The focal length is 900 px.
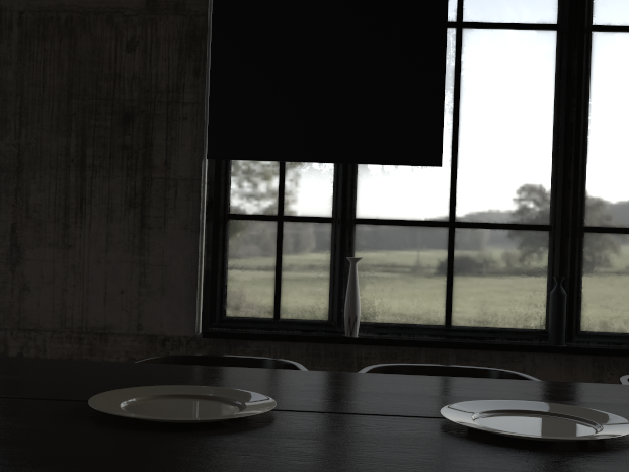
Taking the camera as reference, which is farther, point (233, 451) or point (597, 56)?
point (597, 56)

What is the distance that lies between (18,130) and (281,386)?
2450 millimetres

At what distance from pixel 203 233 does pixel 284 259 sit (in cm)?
45

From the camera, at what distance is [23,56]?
4.68m

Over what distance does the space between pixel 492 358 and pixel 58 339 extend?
2246 mm

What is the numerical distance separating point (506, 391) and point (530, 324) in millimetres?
1648

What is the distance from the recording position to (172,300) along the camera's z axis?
183 inches

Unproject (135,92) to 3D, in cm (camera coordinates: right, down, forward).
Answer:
(-93, -74, 466)

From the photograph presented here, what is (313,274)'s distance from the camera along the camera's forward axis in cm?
471

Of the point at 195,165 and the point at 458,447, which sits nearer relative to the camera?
the point at 458,447

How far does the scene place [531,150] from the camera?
15.3 feet

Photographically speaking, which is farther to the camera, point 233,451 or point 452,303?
point 452,303

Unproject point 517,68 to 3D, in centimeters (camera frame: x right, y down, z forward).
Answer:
(105, -87, 466)

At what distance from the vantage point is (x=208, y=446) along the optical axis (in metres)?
2.12

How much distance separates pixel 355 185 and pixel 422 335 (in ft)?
2.81

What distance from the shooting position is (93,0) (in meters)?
4.67

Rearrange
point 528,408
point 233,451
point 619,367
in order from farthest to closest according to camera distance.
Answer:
1. point 619,367
2. point 528,408
3. point 233,451

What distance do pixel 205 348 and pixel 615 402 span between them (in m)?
2.30

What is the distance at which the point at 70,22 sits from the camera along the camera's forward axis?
184 inches

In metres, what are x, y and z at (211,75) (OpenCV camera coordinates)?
(-0.54, -0.83, 4.65)

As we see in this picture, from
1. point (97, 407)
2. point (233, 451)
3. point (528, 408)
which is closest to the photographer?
point (233, 451)

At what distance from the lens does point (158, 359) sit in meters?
3.71

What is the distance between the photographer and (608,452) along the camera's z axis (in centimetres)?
222
